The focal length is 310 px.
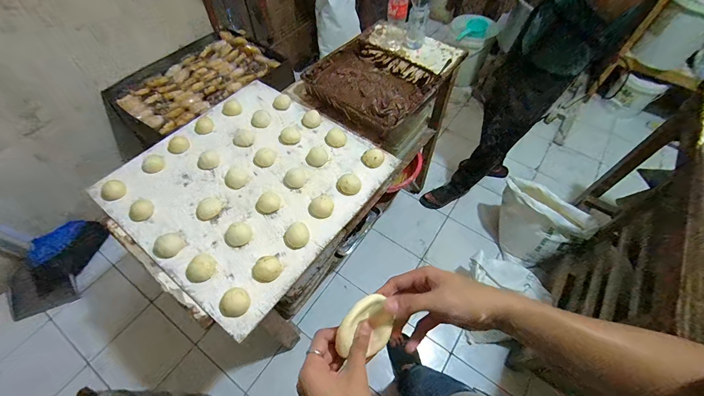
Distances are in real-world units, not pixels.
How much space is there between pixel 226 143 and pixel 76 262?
1290 mm

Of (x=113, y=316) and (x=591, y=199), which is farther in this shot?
(x=113, y=316)

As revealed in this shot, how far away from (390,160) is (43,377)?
1.745 metres

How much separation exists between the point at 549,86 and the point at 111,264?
84.80 inches

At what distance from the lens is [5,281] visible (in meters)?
1.468

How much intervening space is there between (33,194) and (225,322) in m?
1.491

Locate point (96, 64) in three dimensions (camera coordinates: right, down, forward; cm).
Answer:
(-114.9, -60.0, 137.7)

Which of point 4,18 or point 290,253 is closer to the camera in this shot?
point 290,253

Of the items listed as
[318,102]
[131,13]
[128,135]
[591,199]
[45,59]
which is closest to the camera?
[591,199]

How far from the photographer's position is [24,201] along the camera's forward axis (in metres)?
1.404

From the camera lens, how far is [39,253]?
1.457 meters

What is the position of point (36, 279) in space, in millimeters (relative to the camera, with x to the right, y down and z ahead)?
(-1503, 386, 1456)

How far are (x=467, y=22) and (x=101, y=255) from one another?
2.779 meters

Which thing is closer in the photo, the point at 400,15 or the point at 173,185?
the point at 173,185

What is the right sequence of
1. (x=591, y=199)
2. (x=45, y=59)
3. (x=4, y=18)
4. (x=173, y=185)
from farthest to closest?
1. (x=45, y=59)
2. (x=4, y=18)
3. (x=173, y=185)
4. (x=591, y=199)

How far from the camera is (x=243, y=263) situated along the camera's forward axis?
675mm

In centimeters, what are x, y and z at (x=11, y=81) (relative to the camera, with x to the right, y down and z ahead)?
(-134.6, -45.9, 120.7)

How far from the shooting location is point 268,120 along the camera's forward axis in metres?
0.908

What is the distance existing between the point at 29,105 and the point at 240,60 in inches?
34.85

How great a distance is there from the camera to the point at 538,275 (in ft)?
2.128

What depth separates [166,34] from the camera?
1570 mm

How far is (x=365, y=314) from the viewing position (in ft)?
1.196

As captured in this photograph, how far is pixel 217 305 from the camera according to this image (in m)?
0.624
